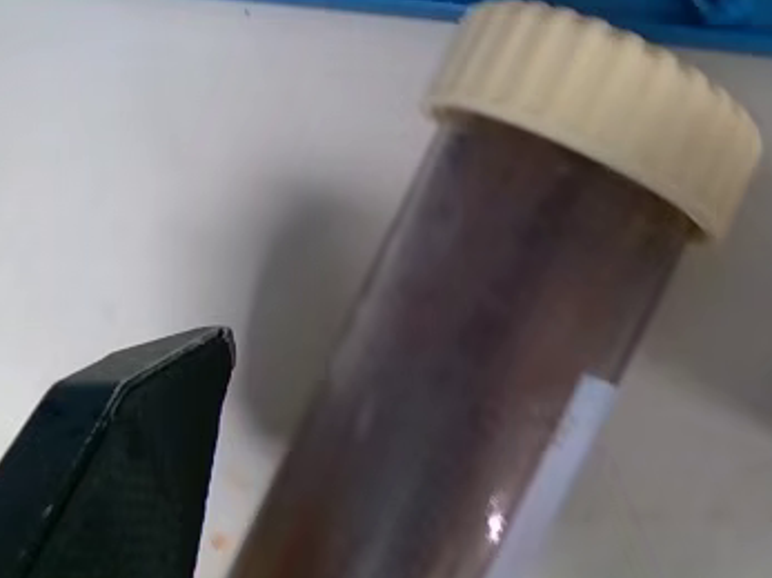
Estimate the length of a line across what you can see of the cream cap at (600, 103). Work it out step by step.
Real size ≈ 3.2 cm
Edge pixels: (456, 39), (753, 172)
Size in the image = √((753 - 456)² + (172 - 39)²) = 325 px
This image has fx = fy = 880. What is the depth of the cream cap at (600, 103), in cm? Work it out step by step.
Distance from the camera = focal length × real size / size in the image = 880 × 3.2 / 325 = 8.7 cm
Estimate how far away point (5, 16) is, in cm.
11.6
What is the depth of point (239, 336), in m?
0.109
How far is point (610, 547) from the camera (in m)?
0.101
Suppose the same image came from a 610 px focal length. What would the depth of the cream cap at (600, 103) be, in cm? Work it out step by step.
Distance from the camera = focal length × real size / size in the image = 610 × 3.2 / 325 = 6.0 cm
